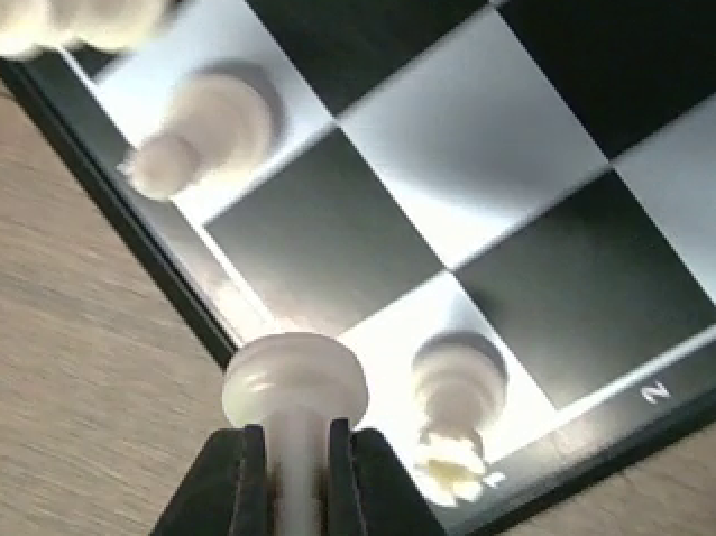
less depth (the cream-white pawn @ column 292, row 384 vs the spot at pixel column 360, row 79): the cream-white pawn @ column 292, row 384
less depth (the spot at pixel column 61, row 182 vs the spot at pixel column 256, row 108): the spot at pixel column 256, row 108
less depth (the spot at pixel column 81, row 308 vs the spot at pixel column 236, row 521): the spot at pixel column 236, row 521
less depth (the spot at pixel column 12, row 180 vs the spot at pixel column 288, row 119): the spot at pixel column 288, row 119
